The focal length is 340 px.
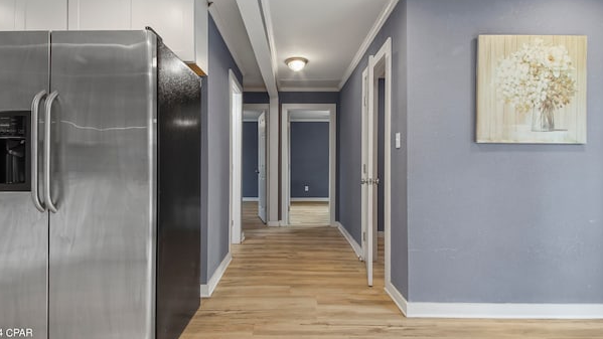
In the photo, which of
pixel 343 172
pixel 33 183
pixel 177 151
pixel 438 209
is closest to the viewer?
pixel 33 183

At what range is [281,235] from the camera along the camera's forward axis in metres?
5.01

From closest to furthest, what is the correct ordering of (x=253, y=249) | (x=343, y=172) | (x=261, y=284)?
1. (x=261, y=284)
2. (x=253, y=249)
3. (x=343, y=172)

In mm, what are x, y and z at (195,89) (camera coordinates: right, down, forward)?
(-761, -579, 2414)

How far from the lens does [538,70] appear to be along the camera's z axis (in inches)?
92.2

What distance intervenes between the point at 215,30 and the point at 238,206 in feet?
7.28

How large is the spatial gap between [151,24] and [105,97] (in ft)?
2.71

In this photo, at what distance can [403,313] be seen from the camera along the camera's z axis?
2420 millimetres

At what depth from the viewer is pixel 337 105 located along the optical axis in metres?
5.82

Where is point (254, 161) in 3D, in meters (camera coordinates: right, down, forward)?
(-1.33, -0.23, 9.42)

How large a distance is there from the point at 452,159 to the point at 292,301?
1.59 m

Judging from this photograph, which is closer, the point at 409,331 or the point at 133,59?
the point at 133,59

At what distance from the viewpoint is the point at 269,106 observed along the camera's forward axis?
5765mm

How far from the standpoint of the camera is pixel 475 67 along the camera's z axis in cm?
237

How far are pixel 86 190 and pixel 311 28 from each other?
244 cm

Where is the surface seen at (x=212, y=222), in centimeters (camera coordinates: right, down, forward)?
(-78, 47, 296)

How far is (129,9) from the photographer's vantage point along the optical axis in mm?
2194

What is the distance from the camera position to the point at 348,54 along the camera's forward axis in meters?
4.05

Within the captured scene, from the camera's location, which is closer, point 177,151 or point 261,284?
point 177,151

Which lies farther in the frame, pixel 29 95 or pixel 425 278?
pixel 425 278

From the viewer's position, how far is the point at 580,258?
7.83ft

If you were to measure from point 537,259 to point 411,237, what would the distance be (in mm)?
872

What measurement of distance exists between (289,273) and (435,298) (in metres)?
1.40
